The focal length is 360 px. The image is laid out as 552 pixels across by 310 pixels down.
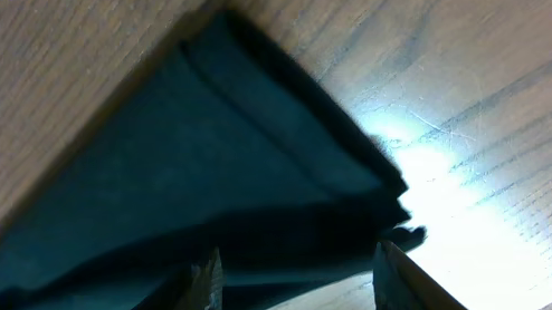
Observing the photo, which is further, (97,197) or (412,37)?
(97,197)

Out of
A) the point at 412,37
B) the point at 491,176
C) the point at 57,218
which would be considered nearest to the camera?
the point at 412,37

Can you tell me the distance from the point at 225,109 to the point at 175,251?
0.092 metres

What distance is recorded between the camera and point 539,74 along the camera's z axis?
15.1cm

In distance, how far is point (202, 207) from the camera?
0.193 metres

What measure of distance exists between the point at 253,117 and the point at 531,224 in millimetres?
160

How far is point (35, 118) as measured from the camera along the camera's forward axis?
174 millimetres

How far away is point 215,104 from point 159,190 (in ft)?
0.187

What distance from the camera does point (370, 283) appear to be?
216mm

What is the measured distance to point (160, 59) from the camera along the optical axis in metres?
0.158

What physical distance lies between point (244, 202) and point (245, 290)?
0.062 meters

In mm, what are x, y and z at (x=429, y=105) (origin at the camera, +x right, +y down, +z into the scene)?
(70, -23, 161)

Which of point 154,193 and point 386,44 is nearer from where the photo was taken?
point 386,44

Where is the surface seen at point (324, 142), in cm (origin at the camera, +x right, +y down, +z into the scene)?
(2.3, -0.6, 17.1)

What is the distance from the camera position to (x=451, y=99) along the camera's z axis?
159 mm

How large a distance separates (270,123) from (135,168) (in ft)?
0.236

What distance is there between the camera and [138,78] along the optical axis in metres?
0.163

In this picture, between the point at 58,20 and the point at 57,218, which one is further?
the point at 57,218

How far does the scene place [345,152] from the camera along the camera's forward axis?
17.3cm

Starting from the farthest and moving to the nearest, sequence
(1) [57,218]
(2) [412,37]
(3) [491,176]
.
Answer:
(1) [57,218], (3) [491,176], (2) [412,37]

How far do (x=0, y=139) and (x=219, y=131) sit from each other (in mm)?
107

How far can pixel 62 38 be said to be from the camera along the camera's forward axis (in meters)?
0.156

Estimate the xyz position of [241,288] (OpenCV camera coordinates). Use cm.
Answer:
(-2.0, 7.8, 21.6)
